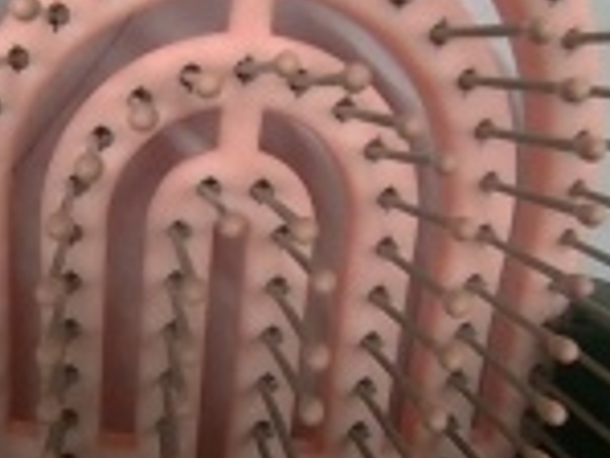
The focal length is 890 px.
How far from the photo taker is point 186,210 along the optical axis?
0.075 m

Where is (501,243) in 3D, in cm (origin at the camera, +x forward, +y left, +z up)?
(8.0, -1.6, -0.1)

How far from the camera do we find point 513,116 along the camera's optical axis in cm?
8.1

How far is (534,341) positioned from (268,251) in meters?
0.025

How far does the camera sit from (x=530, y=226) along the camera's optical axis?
8.2 cm

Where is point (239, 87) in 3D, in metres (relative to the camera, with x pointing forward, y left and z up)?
(0.074, 0.006, 0.011)

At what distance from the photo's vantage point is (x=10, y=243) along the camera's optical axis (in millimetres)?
75

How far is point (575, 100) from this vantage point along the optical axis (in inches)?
3.08

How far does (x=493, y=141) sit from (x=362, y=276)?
1.6 centimetres

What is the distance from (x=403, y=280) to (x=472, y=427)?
0.016 m

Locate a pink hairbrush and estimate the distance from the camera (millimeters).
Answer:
(247,222), 76 millimeters

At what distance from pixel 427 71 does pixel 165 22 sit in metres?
0.022

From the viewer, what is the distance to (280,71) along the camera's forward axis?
0.074 m

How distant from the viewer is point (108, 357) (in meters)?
0.078

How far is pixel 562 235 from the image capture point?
0.082 metres
